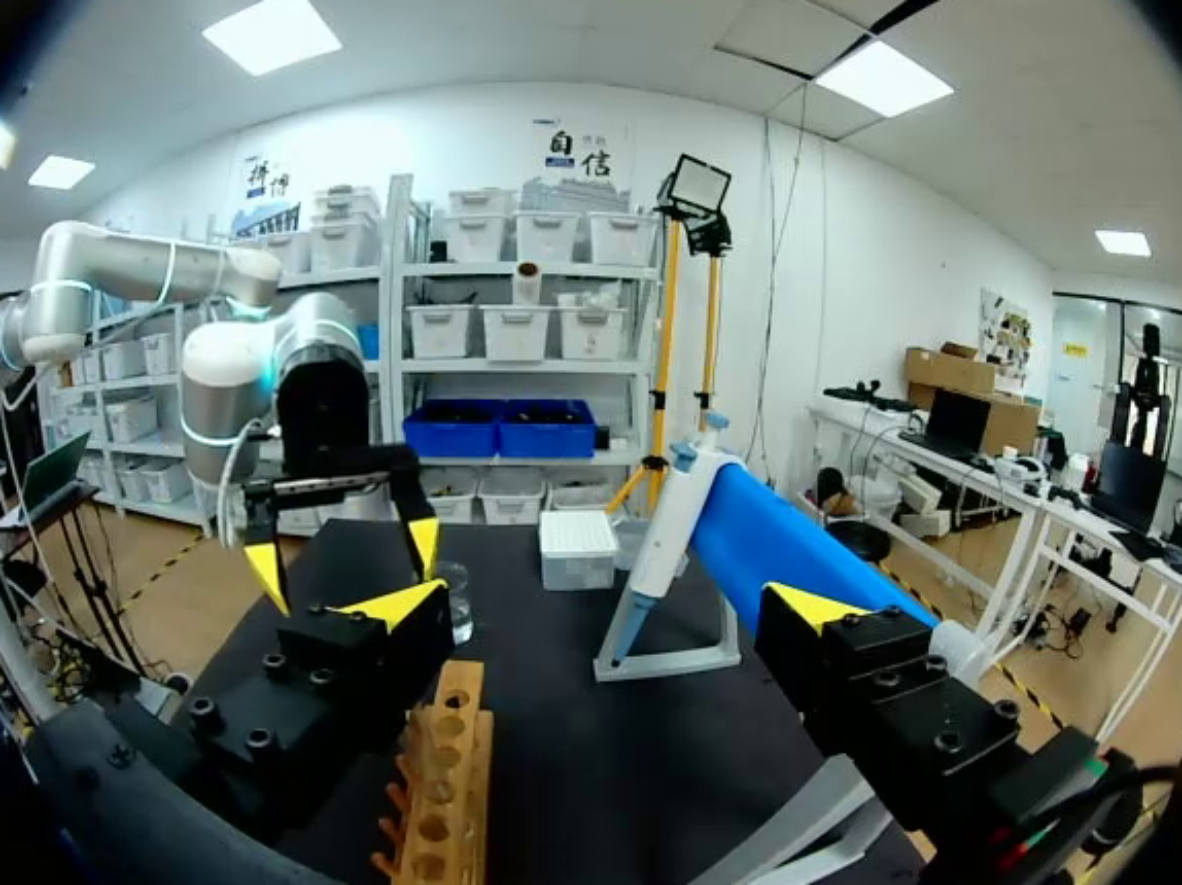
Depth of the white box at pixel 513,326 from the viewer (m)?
1.68 m.
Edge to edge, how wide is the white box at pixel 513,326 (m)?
0.25 m.
